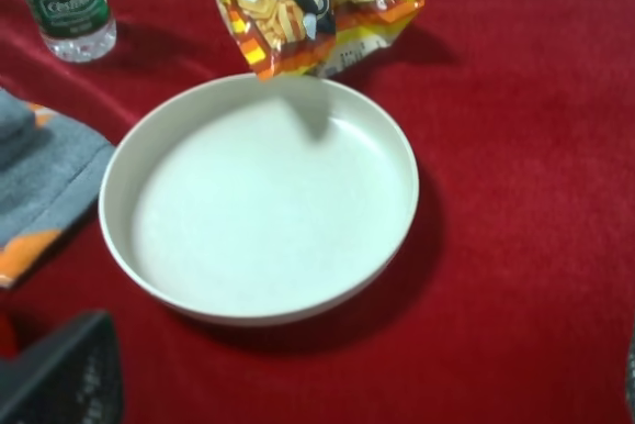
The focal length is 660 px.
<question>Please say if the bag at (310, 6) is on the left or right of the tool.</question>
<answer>left</answer>
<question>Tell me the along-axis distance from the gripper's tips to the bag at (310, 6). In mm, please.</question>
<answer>411 mm</answer>
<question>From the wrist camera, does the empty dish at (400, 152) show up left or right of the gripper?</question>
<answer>right</answer>
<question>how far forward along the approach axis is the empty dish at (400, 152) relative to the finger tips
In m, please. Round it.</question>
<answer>0.34 m</answer>
